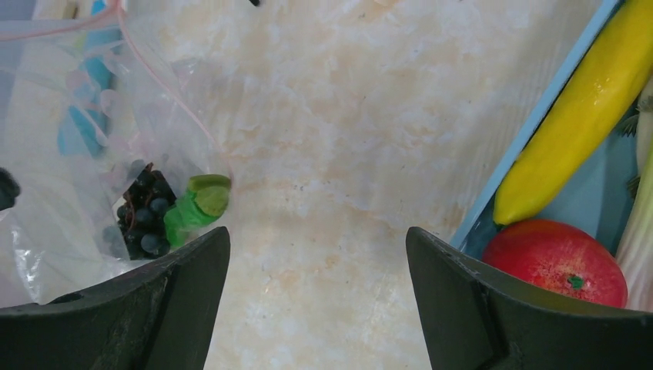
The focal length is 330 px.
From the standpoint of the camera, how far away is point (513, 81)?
0.861ft

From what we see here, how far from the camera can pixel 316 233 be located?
31.2 centimetres

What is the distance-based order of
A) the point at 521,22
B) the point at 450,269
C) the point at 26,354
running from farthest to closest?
1. the point at 521,22
2. the point at 450,269
3. the point at 26,354

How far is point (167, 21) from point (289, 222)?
304 millimetres

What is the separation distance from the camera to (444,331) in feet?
0.339

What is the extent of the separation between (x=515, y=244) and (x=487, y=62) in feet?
0.518

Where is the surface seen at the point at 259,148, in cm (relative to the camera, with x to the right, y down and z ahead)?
(-7.0, -4.0, 34.4)

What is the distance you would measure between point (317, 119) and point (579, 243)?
0.740ft

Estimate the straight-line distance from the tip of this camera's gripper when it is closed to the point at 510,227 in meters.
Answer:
0.135

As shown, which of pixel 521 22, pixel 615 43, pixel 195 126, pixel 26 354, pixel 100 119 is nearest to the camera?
pixel 26 354

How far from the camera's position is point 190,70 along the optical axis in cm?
38.9

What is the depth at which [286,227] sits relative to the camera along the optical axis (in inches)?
12.74

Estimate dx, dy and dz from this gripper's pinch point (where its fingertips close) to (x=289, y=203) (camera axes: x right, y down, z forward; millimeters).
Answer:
(-33, -5, 176)

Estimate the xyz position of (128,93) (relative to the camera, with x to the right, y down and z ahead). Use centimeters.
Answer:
(-25.2, -11.9, 41.8)

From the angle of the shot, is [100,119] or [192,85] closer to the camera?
[192,85]

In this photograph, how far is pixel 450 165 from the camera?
0.898ft

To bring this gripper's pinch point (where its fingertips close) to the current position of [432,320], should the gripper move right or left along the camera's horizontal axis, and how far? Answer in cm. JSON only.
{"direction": "right", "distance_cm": 4.1}

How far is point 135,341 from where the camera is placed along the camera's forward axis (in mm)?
74

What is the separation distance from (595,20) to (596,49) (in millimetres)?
42

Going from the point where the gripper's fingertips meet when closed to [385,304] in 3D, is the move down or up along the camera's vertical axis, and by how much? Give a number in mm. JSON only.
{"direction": "down", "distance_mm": 79}

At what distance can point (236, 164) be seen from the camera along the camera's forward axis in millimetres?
352

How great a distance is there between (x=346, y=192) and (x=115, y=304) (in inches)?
9.67

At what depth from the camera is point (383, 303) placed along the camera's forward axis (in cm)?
28.3

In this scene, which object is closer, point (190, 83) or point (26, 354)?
point (26, 354)

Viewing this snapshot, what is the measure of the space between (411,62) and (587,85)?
0.434 feet

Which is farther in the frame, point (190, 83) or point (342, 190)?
point (190, 83)

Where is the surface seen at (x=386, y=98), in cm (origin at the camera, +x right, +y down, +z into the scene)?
(5.3, -8.0, 29.9)
